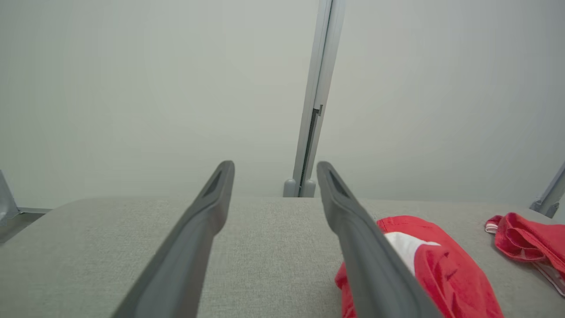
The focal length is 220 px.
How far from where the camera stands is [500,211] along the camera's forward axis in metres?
0.484

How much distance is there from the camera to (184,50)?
0.570 m

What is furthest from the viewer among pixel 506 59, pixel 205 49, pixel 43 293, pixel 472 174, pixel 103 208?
pixel 472 174

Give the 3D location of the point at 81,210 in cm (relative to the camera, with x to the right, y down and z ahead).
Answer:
(-35.4, 10.0, 37.3)

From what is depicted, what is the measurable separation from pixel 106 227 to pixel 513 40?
1.107 m

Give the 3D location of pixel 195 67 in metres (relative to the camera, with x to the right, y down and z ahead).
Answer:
(-0.234, -0.237, 0.589)

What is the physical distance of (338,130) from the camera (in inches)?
27.44

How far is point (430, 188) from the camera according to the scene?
81.4 centimetres

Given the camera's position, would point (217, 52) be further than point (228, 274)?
Yes

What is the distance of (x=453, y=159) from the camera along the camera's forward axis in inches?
30.24

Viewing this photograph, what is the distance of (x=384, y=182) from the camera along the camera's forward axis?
31.11 inches

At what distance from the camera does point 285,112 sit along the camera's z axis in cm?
65.8

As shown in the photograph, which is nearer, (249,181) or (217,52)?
(217,52)

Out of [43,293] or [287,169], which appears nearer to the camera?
[43,293]

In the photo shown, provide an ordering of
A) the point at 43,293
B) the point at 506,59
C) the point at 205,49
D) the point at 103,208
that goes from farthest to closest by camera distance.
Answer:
the point at 506,59, the point at 205,49, the point at 103,208, the point at 43,293

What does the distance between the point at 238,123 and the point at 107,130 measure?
0.395m

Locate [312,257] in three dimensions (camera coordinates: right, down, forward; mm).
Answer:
(43, 144, 300)

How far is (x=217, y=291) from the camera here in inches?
9.64

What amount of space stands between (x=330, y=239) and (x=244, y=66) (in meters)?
0.489

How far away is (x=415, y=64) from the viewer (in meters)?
0.625

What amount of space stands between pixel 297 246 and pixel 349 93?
19.44 inches

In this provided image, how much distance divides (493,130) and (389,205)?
610 millimetres

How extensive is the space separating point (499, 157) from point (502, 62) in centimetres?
35.3
